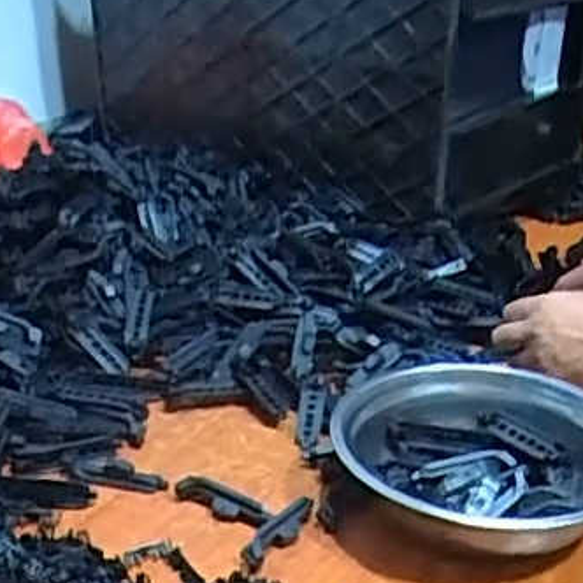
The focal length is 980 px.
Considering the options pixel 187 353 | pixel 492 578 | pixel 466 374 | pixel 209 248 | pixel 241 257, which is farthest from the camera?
pixel 209 248

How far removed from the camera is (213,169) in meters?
1.30

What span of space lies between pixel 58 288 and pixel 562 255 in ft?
1.93

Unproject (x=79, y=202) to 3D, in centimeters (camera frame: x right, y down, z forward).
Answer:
(-22.2, -9.2, 105.6)

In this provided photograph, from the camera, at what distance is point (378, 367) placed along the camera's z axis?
0.81 m

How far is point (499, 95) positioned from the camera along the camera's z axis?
119.8 centimetres

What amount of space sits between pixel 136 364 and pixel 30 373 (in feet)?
0.28

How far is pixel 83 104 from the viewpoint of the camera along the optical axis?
5.659ft

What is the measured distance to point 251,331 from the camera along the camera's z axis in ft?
2.81

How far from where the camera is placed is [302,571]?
60.5cm

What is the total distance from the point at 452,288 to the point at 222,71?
575mm

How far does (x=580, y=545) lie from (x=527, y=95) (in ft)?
2.45

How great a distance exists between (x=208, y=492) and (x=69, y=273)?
0.35 meters

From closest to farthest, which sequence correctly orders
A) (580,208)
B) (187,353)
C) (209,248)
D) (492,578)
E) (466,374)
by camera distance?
(492,578) < (466,374) < (187,353) < (209,248) < (580,208)

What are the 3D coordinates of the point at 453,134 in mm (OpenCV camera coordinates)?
(187, -180, 1141)

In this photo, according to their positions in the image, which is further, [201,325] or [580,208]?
[580,208]

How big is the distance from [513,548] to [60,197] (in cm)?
64.8

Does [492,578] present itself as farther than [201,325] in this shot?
No

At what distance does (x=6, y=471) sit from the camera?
2.248ft

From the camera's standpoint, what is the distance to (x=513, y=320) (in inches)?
32.54

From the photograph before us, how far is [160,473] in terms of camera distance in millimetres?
707

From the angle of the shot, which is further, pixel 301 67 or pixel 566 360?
pixel 301 67

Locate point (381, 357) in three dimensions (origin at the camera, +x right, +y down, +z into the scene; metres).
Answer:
(0.075, 0.055, 0.816)
